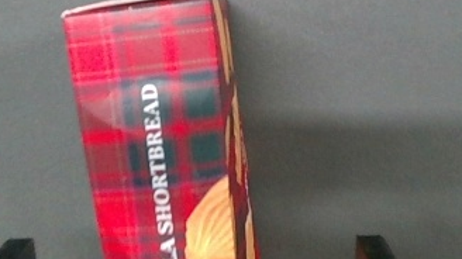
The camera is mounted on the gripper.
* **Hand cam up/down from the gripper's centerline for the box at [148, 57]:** up
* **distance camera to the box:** 0.138 m
